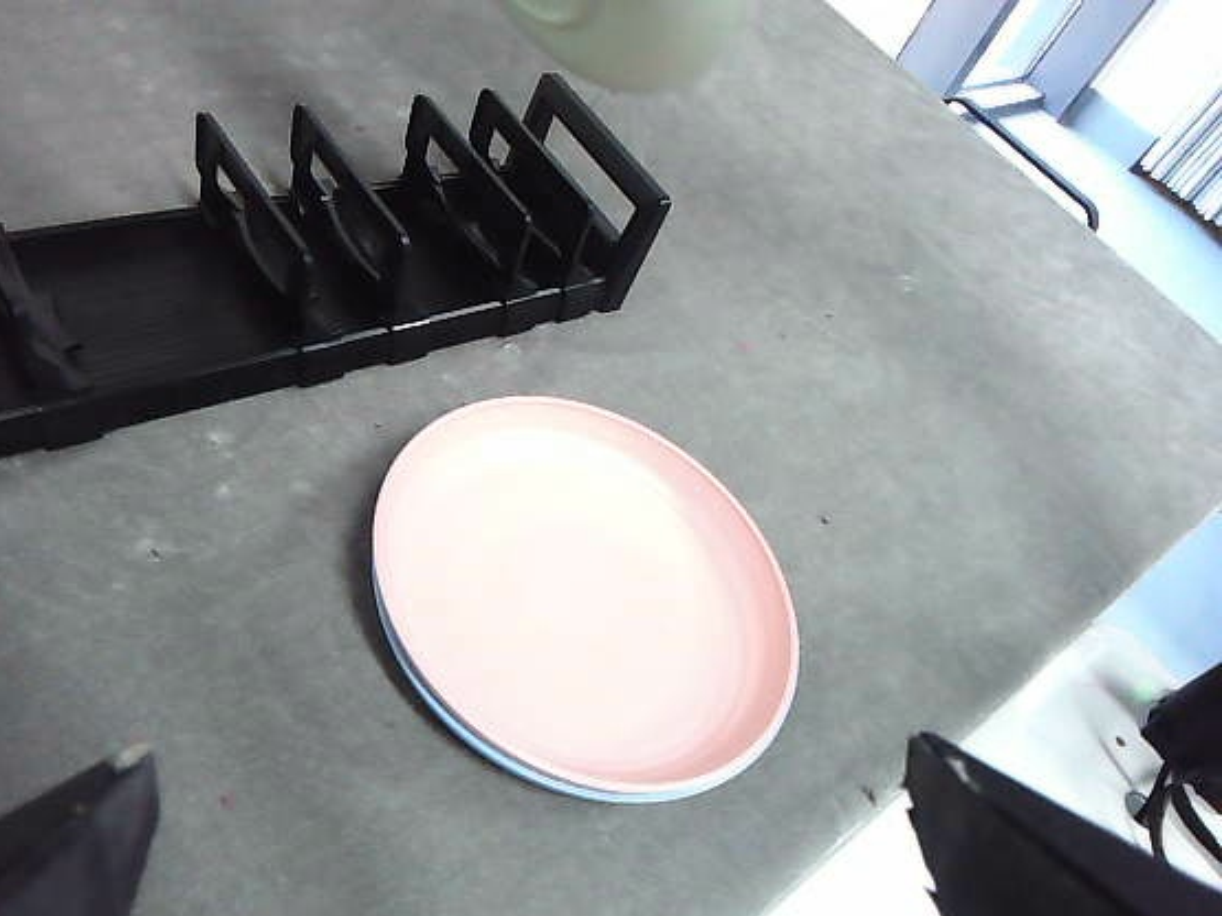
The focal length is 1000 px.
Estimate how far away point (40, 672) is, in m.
0.370
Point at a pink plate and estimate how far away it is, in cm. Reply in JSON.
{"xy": [584, 595], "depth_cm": 46.4}
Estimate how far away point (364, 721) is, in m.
0.400
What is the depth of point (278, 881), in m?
0.353
